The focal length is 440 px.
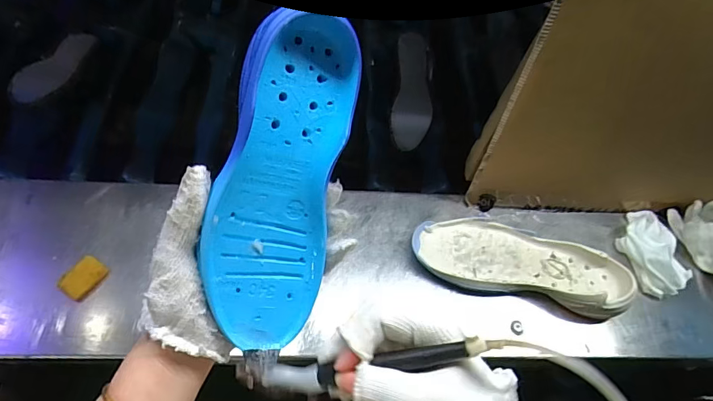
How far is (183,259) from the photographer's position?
29.6 centimetres

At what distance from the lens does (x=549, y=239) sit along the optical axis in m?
0.613

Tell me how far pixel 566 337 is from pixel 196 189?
50.4 cm

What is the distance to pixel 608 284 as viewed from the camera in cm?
58.7

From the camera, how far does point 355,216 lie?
0.630 meters

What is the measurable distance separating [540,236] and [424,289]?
19.9cm

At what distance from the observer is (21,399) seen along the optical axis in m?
0.563

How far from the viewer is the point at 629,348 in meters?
0.563

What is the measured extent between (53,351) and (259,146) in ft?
1.386

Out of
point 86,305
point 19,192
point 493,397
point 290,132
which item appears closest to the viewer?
point 493,397

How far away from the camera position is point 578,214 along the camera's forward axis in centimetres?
67.6

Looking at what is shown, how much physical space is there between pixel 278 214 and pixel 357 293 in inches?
11.27

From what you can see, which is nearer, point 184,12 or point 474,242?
point 474,242

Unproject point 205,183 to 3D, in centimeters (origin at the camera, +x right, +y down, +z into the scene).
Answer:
(-10.0, -1.1, 29.1)

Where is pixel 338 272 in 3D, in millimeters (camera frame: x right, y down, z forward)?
(-24, 95, 585)

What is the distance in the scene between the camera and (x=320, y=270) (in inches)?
13.09

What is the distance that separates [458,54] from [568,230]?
1.481ft

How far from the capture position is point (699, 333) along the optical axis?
592 millimetres

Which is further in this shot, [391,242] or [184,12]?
[184,12]

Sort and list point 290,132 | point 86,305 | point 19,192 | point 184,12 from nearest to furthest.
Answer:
point 290,132
point 86,305
point 19,192
point 184,12

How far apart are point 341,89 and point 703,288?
25.39 inches

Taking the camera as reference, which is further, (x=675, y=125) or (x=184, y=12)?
(x=184, y=12)

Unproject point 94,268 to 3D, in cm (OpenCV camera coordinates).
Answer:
(-32.5, 8.4, 54.8)
